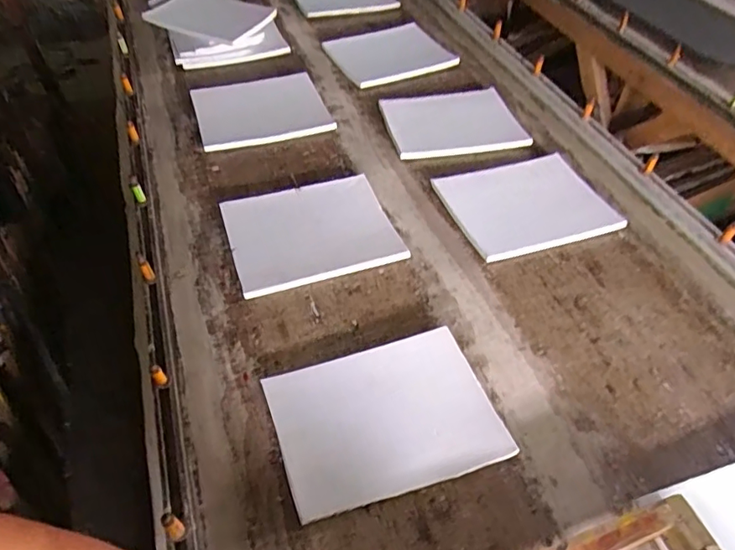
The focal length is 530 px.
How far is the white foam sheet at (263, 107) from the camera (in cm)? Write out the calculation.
Edges: (197, 122), (323, 102)
Physical size ≈ 27.4 cm
Size in pixels = √((323 − 197)² + (122 − 102)²) = 128 px
Depth = focal length × physical size / size in pixels = 530 × 27.4 / 128 = 113.5 cm
